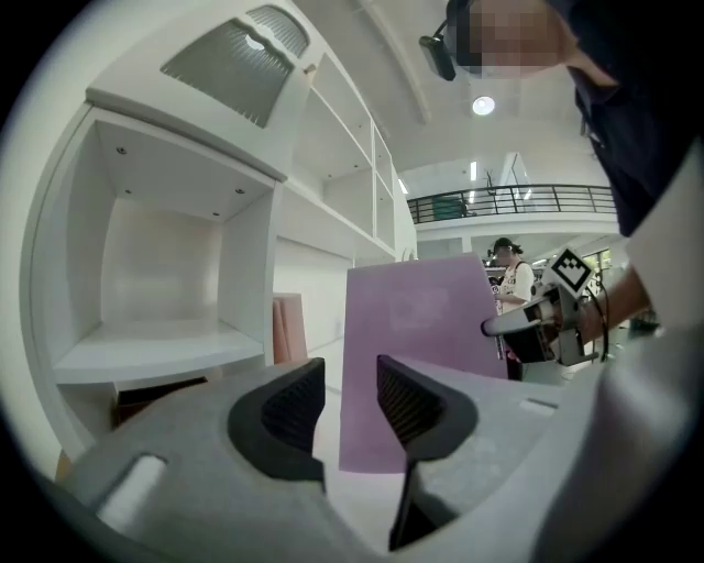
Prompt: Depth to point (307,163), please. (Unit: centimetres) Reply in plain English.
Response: Along the camera's viewing axis, point (307,163) is 55.8 centimetres out.

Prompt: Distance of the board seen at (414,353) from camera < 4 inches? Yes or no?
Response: no

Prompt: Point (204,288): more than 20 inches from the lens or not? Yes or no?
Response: no

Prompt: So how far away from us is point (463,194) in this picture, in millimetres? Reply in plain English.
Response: The depth of point (463,194) is 3850 millimetres.

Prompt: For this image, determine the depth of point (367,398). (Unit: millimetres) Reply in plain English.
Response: In this image, the depth of point (367,398) is roughly 217 millimetres.

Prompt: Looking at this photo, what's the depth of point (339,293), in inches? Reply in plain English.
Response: The range from the camera to point (339,293) is 33.1 inches.

